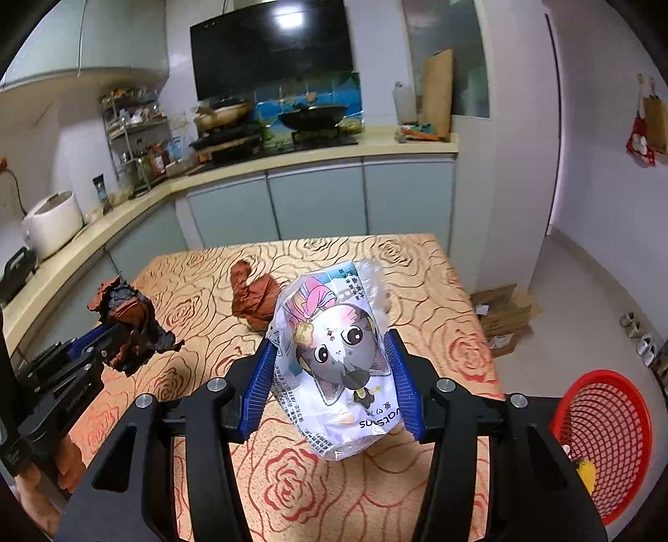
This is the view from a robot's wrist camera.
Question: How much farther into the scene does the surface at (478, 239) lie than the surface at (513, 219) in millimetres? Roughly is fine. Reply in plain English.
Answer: 113 mm more distance.

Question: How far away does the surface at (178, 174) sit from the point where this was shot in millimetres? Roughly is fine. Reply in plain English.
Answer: Somewhere near 1058 mm.

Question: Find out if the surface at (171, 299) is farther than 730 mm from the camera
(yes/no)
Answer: No.

